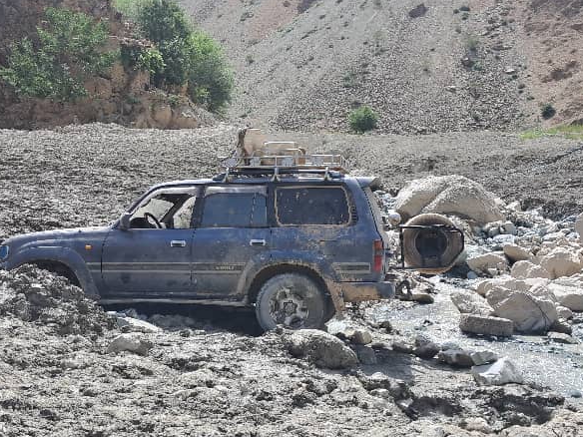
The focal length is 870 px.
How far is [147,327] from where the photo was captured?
8442 mm

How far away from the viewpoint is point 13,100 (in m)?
38.7

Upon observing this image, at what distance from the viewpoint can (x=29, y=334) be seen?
7459 mm

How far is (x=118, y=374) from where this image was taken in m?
6.61

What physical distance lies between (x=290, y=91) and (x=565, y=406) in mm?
62449

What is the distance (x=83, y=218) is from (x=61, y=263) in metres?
6.35

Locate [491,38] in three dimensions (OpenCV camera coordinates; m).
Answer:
(15.78, -14.23, 68.99)

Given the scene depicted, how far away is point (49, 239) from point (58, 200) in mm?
7885

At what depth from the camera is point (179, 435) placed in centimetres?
553

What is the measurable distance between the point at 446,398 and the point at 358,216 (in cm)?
239

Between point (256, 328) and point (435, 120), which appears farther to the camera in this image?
point (435, 120)

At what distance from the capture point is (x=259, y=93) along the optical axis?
69.9 m

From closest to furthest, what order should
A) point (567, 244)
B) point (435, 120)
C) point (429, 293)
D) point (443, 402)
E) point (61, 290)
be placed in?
1. point (443, 402)
2. point (61, 290)
3. point (429, 293)
4. point (567, 244)
5. point (435, 120)

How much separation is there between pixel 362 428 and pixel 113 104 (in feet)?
115

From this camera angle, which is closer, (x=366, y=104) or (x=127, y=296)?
(x=127, y=296)

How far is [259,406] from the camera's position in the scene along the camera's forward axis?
6.14m

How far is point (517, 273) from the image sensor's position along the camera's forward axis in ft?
45.0

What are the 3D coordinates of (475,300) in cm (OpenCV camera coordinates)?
(244, 109, 1158)

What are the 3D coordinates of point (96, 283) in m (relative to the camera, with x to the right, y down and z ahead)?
(-2.05, 0.69, 9.01)

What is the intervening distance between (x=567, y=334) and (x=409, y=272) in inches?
91.8

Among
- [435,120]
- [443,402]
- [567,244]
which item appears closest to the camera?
[443,402]

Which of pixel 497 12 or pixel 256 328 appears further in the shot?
pixel 497 12

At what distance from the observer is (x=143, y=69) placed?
40.8 m
